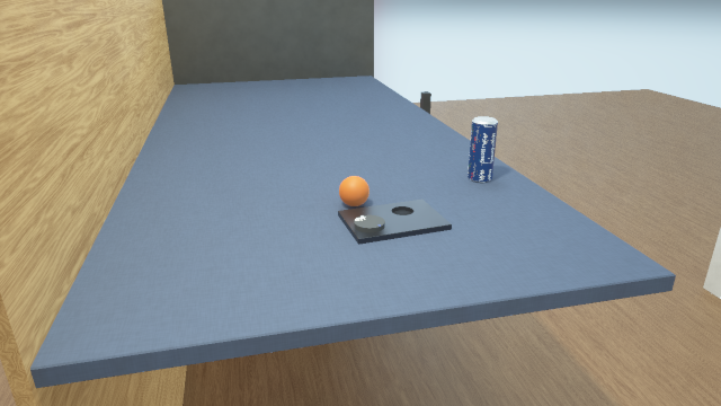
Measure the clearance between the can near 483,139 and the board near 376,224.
Around 17 cm.
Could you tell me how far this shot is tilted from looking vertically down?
Around 67 deg.
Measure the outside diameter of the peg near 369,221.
Around 5 cm.
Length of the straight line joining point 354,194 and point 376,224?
Around 11 cm.
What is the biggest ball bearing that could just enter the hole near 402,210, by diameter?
Around 4 cm.
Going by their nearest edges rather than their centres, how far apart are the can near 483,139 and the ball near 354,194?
Around 25 cm.
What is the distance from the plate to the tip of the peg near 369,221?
Around 1 cm.
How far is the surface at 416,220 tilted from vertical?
Around 88 deg.
